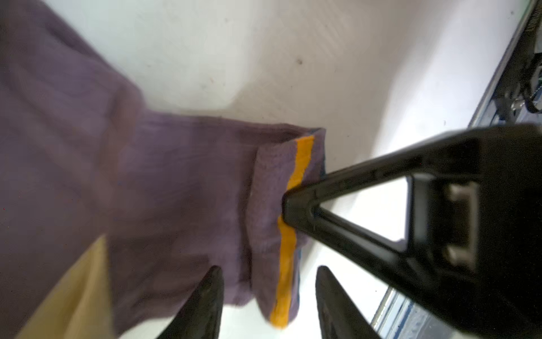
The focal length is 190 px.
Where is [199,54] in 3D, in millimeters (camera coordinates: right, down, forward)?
(-32, -47, 84)

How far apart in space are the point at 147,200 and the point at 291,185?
0.217 ft

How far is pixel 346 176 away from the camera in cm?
8.4

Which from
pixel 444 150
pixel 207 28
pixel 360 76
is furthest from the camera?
pixel 360 76

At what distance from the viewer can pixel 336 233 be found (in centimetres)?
8.8

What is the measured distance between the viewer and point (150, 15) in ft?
0.24

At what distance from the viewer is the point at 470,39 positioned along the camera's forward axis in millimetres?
180

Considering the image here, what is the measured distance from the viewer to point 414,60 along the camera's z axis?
15.0cm

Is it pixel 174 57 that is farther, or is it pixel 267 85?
pixel 267 85

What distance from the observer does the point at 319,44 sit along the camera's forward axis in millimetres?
109

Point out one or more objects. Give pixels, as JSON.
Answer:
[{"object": "purple sock", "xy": [176, 191]}]

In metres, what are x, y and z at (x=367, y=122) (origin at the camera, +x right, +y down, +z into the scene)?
(0.073, -0.033, 0.141)

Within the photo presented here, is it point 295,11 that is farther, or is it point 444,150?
point 295,11

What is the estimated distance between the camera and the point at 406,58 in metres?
0.14

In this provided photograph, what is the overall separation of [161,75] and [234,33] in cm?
3.7

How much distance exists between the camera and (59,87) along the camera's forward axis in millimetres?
65

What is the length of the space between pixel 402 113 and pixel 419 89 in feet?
0.09

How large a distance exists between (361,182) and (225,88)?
75mm
